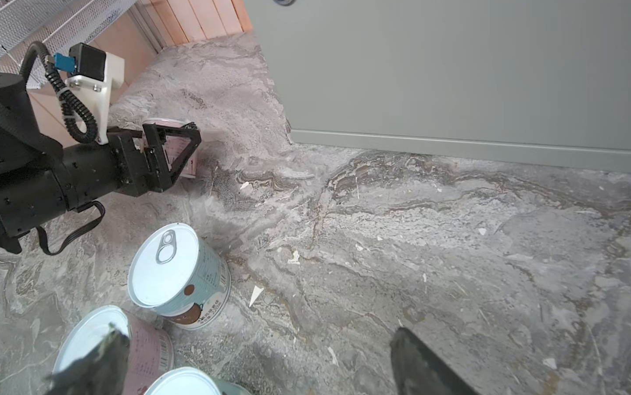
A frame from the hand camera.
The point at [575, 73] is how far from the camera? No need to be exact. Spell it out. Twenty-two centimetres.
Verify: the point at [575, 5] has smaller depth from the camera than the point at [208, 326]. Yes.
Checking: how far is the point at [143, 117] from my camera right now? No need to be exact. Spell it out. Fifty-three centimetres.
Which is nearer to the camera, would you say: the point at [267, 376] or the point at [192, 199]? The point at [267, 376].
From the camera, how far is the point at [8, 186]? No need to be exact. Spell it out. Nineteen centimetres.
